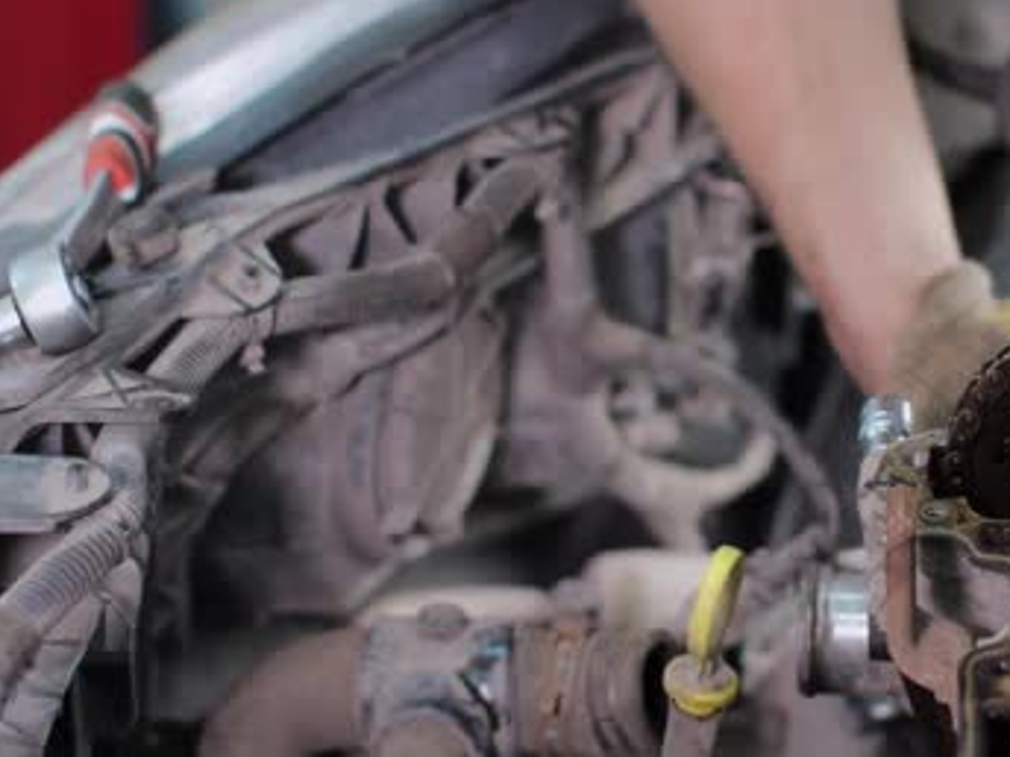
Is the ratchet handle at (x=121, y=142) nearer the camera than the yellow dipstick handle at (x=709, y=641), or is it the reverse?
yellow dipstick handle
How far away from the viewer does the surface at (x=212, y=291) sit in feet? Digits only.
4.6
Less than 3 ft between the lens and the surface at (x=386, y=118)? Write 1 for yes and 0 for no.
0
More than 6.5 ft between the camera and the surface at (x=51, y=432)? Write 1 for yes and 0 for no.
0
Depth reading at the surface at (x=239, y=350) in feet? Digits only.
4.6
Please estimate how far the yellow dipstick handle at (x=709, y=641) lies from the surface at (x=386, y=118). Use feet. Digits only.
1.2
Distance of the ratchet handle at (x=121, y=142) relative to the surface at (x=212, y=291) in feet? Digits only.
0.4
